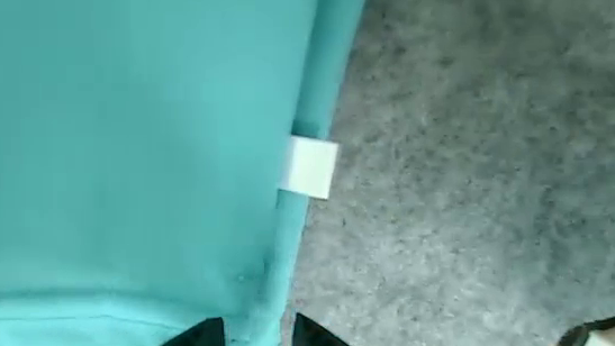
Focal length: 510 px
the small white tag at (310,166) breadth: 12 millimetres.
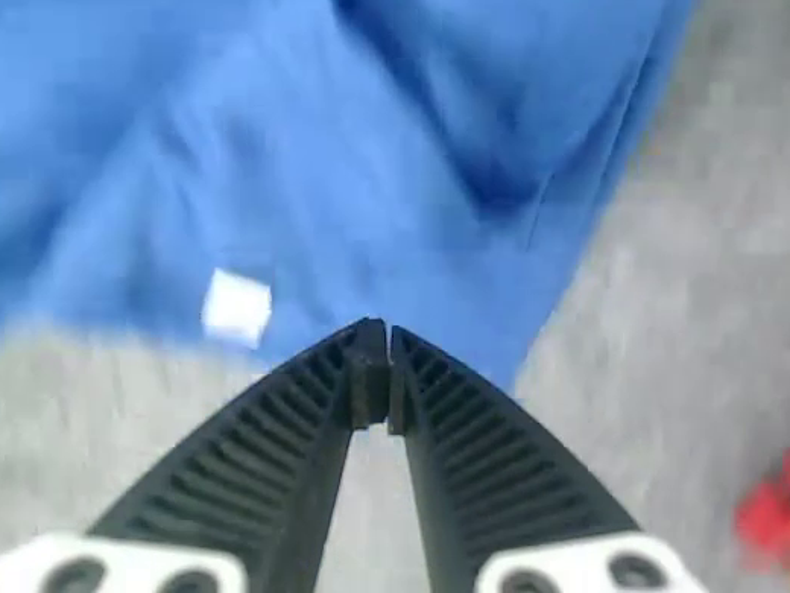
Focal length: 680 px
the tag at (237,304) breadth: 17 millimetres.
